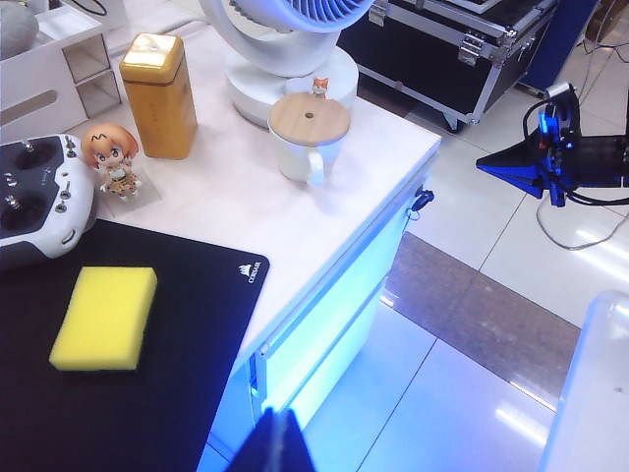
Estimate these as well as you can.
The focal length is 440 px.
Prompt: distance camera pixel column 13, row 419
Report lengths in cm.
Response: 38.5cm.

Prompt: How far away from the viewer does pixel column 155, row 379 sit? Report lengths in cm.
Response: 41.7cm.

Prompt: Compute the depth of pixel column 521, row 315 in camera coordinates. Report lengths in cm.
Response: 137.5cm.

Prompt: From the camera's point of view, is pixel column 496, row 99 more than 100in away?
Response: No.

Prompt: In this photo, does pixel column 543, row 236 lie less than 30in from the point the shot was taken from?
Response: No.

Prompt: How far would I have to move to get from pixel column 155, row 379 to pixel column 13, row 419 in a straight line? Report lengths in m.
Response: 0.119m.

